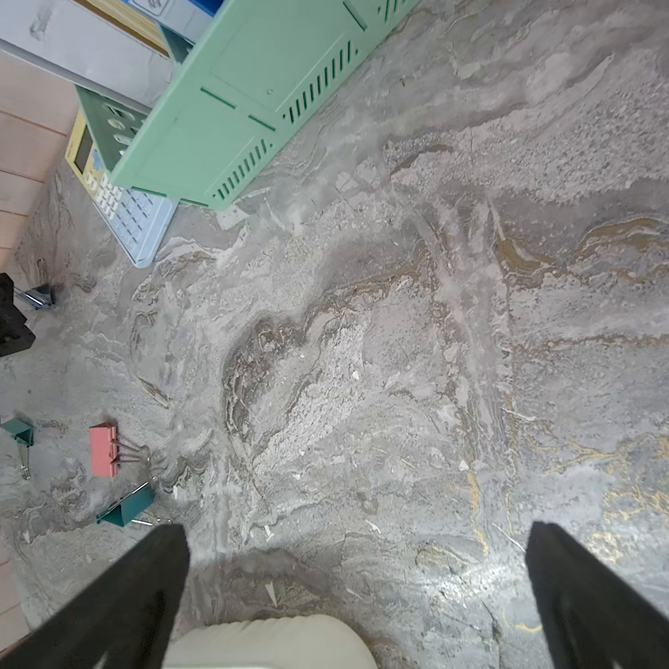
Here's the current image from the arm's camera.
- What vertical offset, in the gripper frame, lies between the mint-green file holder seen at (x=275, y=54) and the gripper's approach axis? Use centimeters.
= up by 12.3
